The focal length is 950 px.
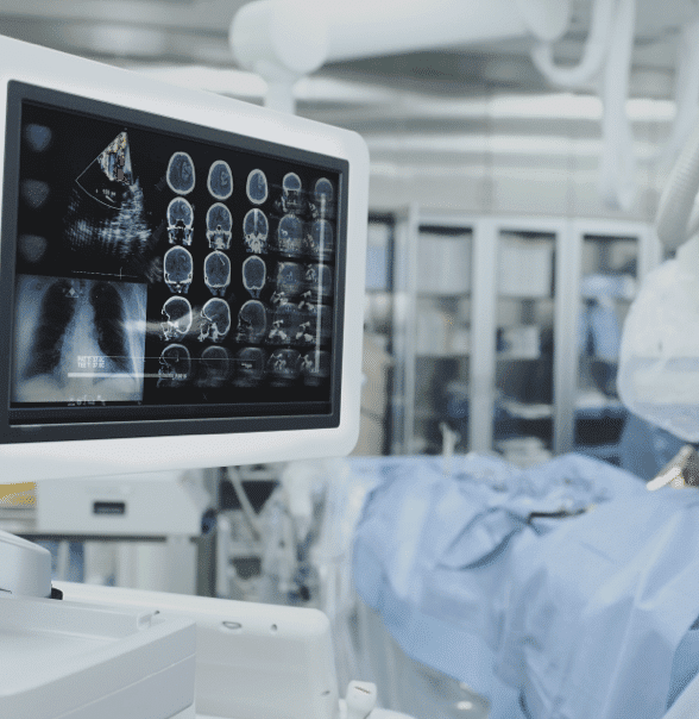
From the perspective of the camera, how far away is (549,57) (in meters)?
3.05

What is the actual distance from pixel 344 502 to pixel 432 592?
549 mm

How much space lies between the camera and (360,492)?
302 cm

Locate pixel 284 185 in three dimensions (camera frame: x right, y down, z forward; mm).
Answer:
(-61, -165, 902)

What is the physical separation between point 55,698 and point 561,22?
2.52 meters

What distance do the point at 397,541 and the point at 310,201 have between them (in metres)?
1.91

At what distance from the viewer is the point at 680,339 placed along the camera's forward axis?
69.1 inches

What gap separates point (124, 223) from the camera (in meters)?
0.78

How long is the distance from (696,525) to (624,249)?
367cm

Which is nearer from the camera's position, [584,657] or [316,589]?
[584,657]

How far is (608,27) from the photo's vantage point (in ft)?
9.66

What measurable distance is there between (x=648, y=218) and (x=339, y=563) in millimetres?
3363

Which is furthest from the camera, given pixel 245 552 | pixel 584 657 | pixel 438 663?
pixel 245 552

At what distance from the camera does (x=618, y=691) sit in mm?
1603

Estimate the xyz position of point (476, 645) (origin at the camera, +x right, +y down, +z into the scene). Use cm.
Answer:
(32, 71, 238)

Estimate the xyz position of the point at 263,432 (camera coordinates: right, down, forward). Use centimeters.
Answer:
(-8, 7, 88)

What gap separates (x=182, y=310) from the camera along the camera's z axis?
829mm

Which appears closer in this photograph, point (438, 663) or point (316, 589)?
point (438, 663)

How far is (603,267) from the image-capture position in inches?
206

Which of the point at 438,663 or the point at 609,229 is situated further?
the point at 609,229

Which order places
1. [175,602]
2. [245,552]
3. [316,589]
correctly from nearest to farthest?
[175,602] < [316,589] < [245,552]

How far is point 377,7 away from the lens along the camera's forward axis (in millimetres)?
2413

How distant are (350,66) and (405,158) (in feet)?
1.82
